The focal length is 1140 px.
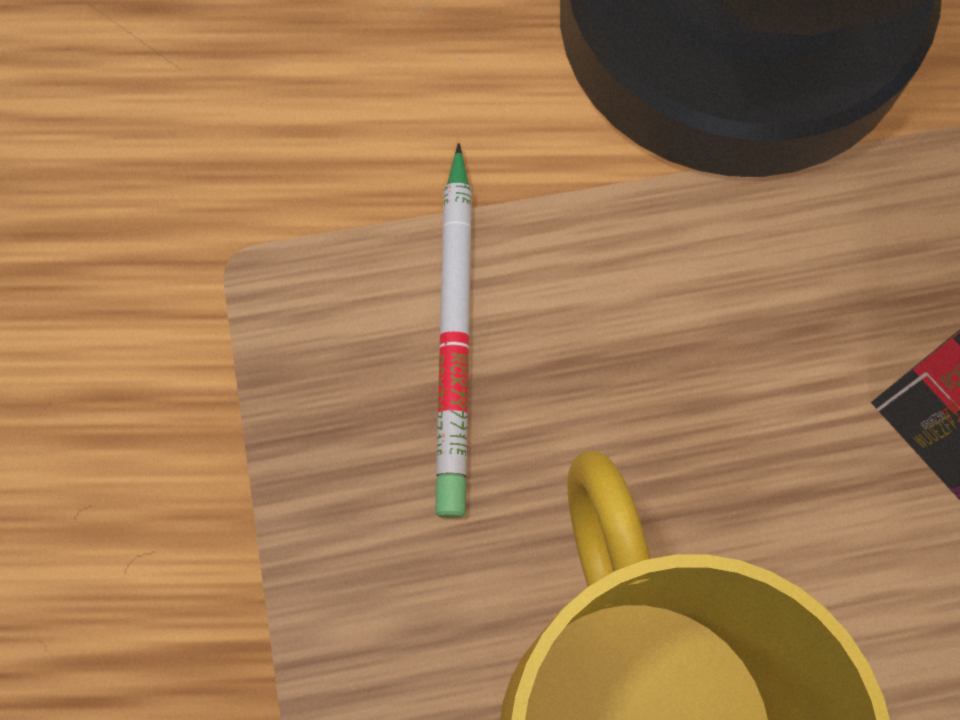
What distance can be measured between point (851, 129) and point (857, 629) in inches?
6.57

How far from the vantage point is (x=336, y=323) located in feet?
1.29

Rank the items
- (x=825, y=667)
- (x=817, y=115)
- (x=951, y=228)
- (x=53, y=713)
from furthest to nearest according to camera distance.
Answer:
(x=951, y=228) > (x=817, y=115) > (x=53, y=713) > (x=825, y=667)

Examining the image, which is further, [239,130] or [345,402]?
[239,130]

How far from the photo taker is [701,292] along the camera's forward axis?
39.7 cm

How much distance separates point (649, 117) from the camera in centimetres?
38.9

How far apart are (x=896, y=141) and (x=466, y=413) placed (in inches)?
7.42

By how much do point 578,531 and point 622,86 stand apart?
15.2 cm

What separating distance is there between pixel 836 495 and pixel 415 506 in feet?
0.46

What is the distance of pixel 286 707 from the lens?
355 mm

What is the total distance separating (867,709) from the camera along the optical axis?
262 mm

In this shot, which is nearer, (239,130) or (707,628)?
(707,628)

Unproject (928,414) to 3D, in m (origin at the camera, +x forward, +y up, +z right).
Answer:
(0.357, -0.017, 0.141)

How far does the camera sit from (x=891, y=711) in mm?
356

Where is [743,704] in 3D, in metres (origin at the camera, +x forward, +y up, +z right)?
(0.352, -0.107, 0.082)

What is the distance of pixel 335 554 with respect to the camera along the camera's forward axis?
0.37 m

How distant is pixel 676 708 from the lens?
35.2 cm

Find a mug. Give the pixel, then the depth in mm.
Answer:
[681, 633], 358 mm
